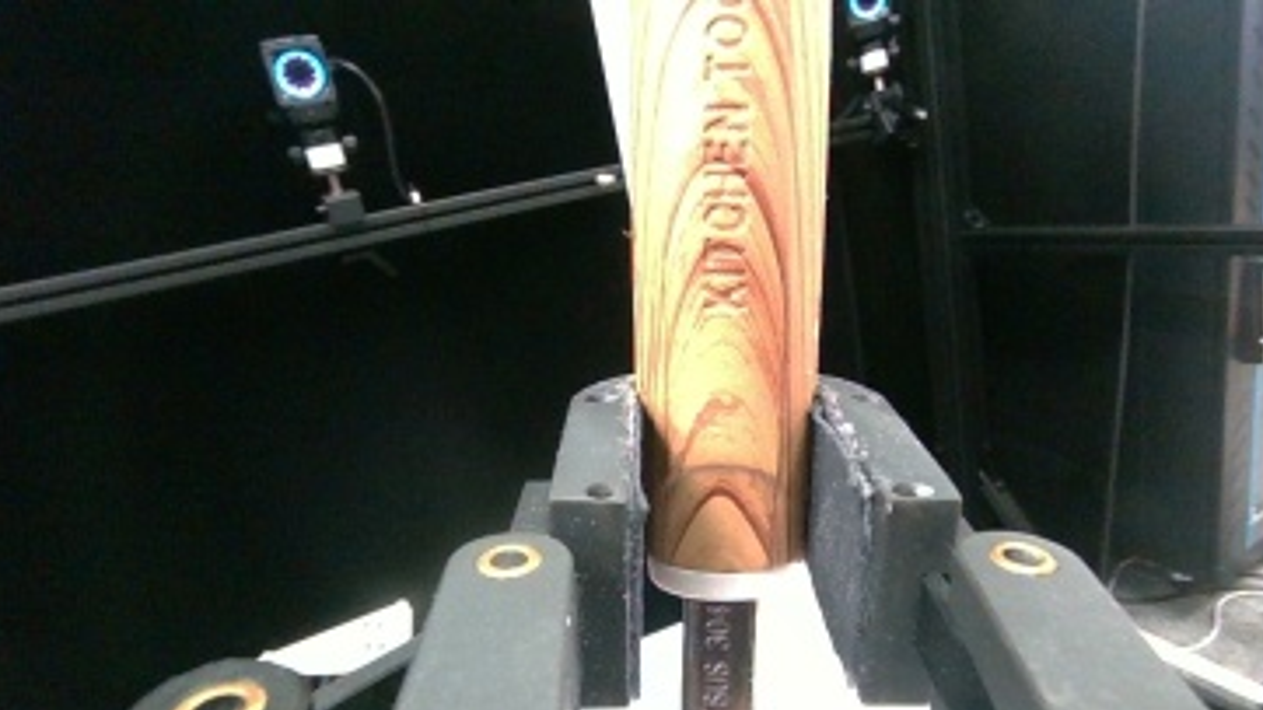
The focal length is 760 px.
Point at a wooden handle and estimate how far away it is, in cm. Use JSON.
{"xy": [725, 54], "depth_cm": 9.1}
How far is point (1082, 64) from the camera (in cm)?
122.1
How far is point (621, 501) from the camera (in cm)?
7.8
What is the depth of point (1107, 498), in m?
1.508
